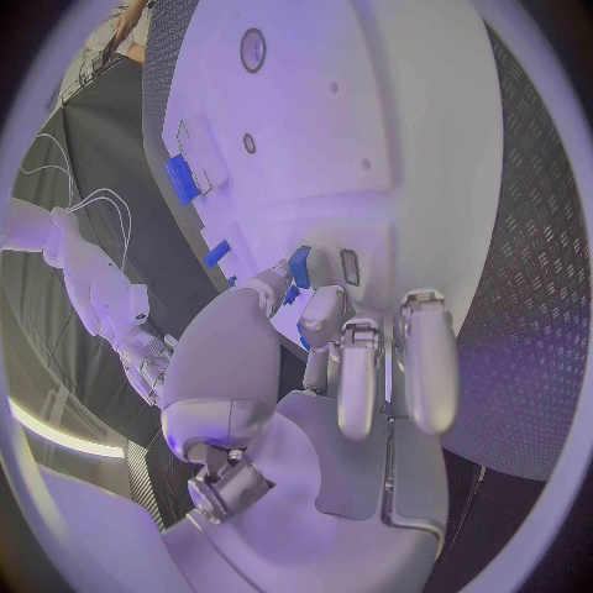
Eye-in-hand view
Q1. Can you tell me whether point (276,177) or point (293,241) is closer to the camera?
A1. Point (276,177)

Q2. Tell me which of point (203,247) and point (360,236) sits nearer to the lens.
A2. Point (360,236)

Q3. How far off is point (316,235) from whoever took this picture? I need it in centimetres.
A3. 11.2 cm

Q4. the depth at point (363,292)? I need it in centimetres.
A4. 11.2 cm

Q5. What depth does the camera see point (434,234) at? I need it in centimetres.
A5. 6.3 cm

Q6. Point (276,177) and point (293,241): distance? I need it in centimetres.
A6. 4.4 cm

